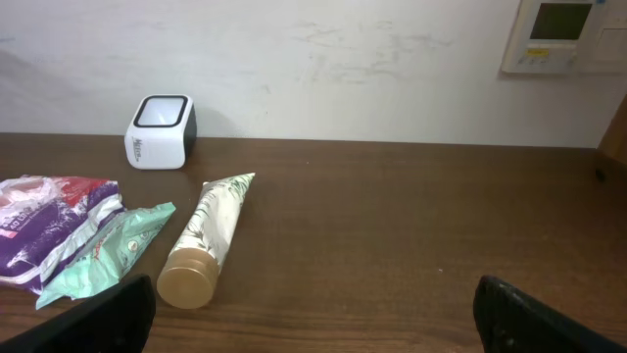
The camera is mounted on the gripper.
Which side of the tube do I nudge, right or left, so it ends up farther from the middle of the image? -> Right
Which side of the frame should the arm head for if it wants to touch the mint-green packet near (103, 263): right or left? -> Left
